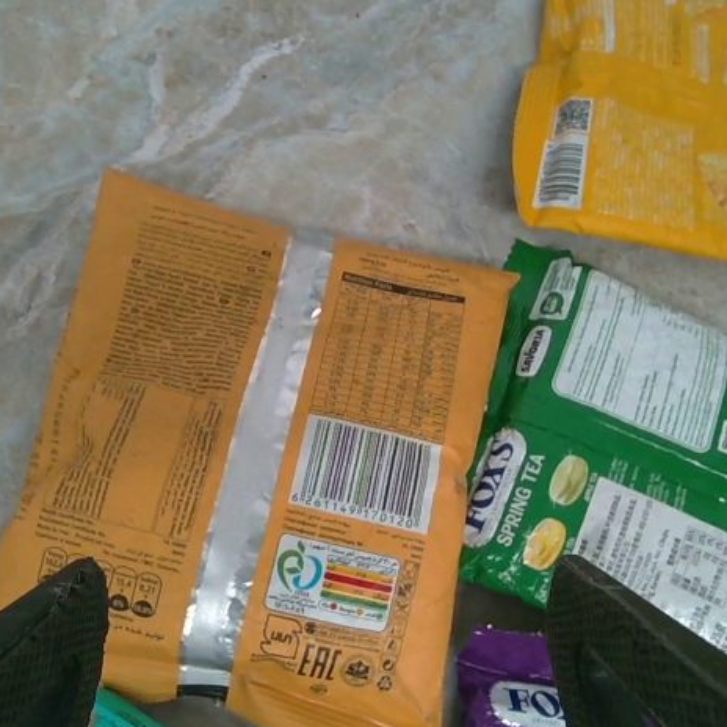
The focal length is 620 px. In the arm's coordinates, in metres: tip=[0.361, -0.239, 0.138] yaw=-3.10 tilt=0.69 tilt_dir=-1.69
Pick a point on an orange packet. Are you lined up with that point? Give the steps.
Orange packet: at (368, 453)
Going straight down, the gripper lands at: (287, 548)
Offset right in the picture ≈ 0.026 m
Offset up in the picture ≈ 0.029 m
Picture right, in the arm's axes = (cos(yaw), sin(yaw)) = (cos(-3.10), sin(-3.10)) = (-0.999, -0.042)
Picture up, in the arm's axes = (-sin(yaw), cos(yaw)) = (0.042, -0.999)
Move = offset right × picture right + offset up × picture up = 0.026 × (-0.999, -0.042) + 0.029 × (0.042, -0.999) = (-0.025, -0.030) m
New position = tip + move = (0.361, -0.239) + (-0.025, -0.030) = (0.336, -0.269) m
Length of the move = √((-0.025)² + (-0.030)²) = 0.039 m
Lined up (within 0.02 m)? 0.039 ≥ 0.02, so no
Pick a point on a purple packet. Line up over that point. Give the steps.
Purple packet: at (509, 705)
Going straight down, the gripper lands at: (287, 548)
Offset right in the picture ≈ 0.075 m
Offset up in the picture ≈ -0.053 m
Picture right, in the arm's axes = (cos(yaw), sin(yaw)) = (cos(-3.10), sin(-3.10)) = (-0.999, -0.042)
Picture up, in the arm's axes = (-sin(yaw), cos(yaw)) = (0.042, -0.999)
Move = offset right × picture right + offset up × picture up = 0.075 × (-0.999, -0.042) + (-0.053) × (0.042, -0.999) = (-0.077, 0.050) m
New position = tip + move = (0.361, -0.239) + (-0.077, 0.050) = (0.284, -0.189) m
Length of the move = √((-0.077)² + 0.050²) = 0.092 m
Lined up before the move (within 0.02 m)? 0.092 ≥ 0.02, so no
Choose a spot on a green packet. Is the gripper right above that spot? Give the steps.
Green packet: at (651, 453)
Going straight down, the gripper lands at: (287, 548)
Offset right in the picture ≈ 0.126 m
Offset up in the picture ≈ 0.029 m
Picture right, in the arm's axes = (cos(yaw), sin(yaw)) = (cos(-3.10), sin(-3.10)) = (-0.999, -0.042)
Picture up, in the arm's axes = (-sin(yaw), cos(yaw)) = (0.042, -0.999)
Move = offset right × picture right + offset up × picture up = 0.126 × (-0.999, -0.042) + 0.029 × (0.042, -0.999) = (-0.125, -0.034) m
New position = tip + move = (0.361, -0.239) + (-0.125, -0.034) = (0.236, -0.273) m
Length of the move = √((-0.125)² + (-0.034)²) = 0.130 m
Lined up (within 0.02 m)? 0.130 ≥ 0.02, so no
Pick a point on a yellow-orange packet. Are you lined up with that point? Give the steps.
Yellow-orange packet: at (674, 124)
Going straight down, the gripper lands at: (287, 548)
Offset right in the picture ≈ 0.155 m
Offset up in the picture ≈ 0.161 m
Picture right, in the arm's axes = (cos(yaw), sin(yaw)) = (cos(-3.10), sin(-3.10)) = (-0.999, -0.042)
Picture up, in the arm's axes = (-sin(yaw), cos(yaw)) = (0.042, -0.999)
Move = offset right × picture right + offset up × picture up = 0.155 × (-0.999, -0.042) + 0.161 × (0.042, -0.999) = (-0.148, -0.167) m
New position = tip + move = (0.361, -0.239) + (-0.148, -0.167) = (0.213, -0.406) m
Length of the move = √((-0.148)² + (-0.167)²) = 0.223 m
Lined up (within 0.02 m)? 0.223 ≥ 0.02, so no
